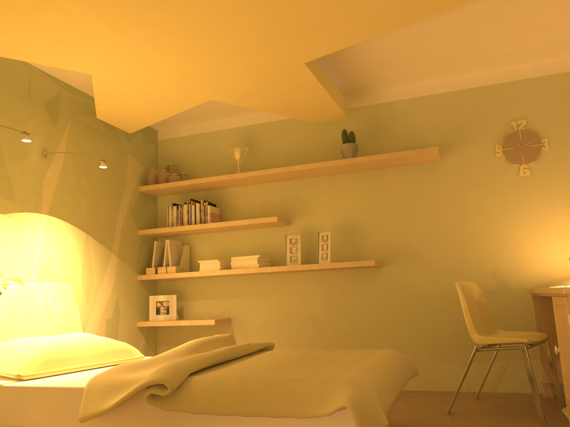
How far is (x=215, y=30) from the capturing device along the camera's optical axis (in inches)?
104

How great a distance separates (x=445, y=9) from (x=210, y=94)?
1.64 meters

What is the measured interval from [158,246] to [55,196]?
1.11m

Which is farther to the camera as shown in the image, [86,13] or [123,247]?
[123,247]

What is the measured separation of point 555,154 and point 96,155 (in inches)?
139

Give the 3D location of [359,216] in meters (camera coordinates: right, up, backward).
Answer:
(0.61, -0.03, -4.04)

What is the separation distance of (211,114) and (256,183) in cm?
77

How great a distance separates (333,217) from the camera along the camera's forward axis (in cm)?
412

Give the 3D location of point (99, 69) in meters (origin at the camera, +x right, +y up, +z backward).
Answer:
(-1.13, 0.88, -3.02)

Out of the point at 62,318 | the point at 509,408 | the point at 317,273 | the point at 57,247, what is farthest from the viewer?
the point at 317,273

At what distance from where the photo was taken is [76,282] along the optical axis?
3.64 m

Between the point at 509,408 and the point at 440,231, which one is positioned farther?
the point at 440,231

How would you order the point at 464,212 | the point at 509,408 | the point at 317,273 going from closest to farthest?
the point at 509,408 → the point at 464,212 → the point at 317,273

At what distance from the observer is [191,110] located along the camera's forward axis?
4389 millimetres

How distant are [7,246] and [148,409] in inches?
68.6

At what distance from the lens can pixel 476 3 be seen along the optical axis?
292cm

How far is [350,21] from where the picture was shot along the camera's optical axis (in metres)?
2.61

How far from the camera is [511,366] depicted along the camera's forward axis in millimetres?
3513

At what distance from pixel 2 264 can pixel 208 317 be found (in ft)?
5.89

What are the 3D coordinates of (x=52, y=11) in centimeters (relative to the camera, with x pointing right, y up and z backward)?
(-114, 99, -242)

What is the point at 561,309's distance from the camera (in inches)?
93.1

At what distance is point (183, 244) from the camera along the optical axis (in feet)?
15.0

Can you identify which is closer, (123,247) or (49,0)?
(49,0)
